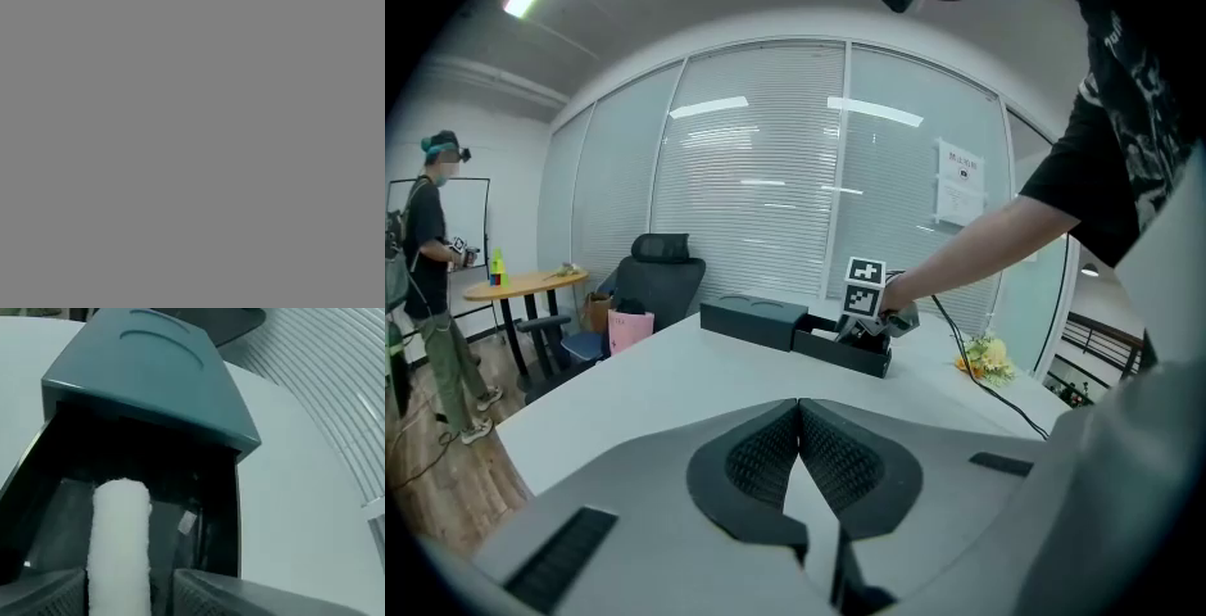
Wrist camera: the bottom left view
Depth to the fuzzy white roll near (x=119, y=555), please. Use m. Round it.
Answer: 0.09 m
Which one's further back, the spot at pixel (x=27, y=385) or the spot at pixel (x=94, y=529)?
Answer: The spot at pixel (x=27, y=385)
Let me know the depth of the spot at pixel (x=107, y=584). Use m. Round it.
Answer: 0.08 m
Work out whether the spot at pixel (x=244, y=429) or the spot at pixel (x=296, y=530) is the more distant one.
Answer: The spot at pixel (x=296, y=530)
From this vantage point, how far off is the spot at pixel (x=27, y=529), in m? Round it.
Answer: 0.09 m
